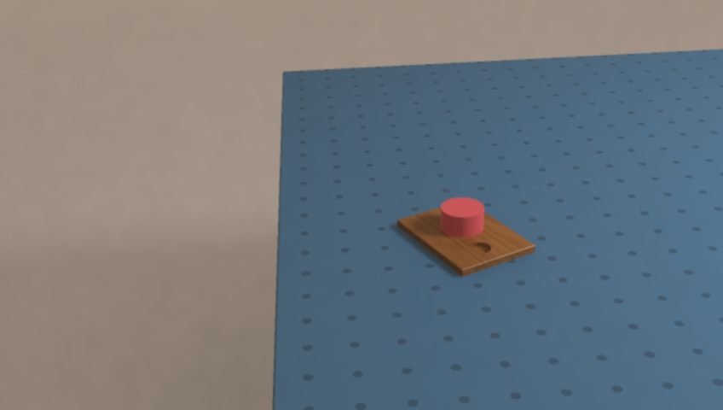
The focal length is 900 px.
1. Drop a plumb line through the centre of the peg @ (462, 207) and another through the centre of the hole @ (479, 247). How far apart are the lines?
5.0 centimeters
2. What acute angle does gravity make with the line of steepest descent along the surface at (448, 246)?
90 degrees
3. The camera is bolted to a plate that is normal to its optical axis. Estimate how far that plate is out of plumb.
27 degrees
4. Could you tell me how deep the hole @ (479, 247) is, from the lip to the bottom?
0.5 centimeters
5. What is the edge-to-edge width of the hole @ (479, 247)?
2.5 centimeters
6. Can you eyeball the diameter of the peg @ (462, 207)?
4.8 centimeters
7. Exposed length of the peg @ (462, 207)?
2.5 centimeters
